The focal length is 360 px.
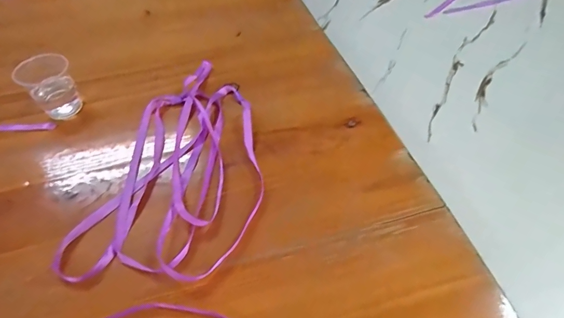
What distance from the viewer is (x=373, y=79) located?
566 millimetres

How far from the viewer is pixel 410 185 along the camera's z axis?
1.286 feet

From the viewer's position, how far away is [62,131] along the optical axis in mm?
457

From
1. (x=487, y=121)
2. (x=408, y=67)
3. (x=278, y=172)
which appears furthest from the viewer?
(x=408, y=67)

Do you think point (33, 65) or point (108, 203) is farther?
point (33, 65)

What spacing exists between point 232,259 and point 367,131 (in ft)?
0.74

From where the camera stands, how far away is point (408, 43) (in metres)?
0.63

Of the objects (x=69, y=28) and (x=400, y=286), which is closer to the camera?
(x=400, y=286)

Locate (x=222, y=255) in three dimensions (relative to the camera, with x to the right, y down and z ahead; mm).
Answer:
(-57, 93, 344)

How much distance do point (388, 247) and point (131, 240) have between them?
10.01 inches

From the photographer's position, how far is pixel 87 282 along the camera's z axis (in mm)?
332

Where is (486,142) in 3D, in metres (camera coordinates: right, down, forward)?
(0.277, -0.023, 0.489)

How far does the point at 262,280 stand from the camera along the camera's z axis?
33.3cm

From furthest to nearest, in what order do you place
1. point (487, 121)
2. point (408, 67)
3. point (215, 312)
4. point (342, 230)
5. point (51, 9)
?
point (51, 9) → point (408, 67) → point (487, 121) → point (342, 230) → point (215, 312)

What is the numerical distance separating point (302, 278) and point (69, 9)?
2.436 feet

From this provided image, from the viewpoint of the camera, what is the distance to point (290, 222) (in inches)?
14.42

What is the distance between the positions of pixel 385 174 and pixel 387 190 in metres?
0.02

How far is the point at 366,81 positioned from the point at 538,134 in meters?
0.24

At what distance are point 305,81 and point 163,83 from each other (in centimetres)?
20.5

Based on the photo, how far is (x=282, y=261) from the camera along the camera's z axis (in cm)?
34.3

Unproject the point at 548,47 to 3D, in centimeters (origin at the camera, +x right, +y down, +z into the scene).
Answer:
(45.2, -18.9, 61.3)

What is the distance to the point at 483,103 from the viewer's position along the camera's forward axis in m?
0.53

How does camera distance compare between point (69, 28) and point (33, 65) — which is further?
point (69, 28)
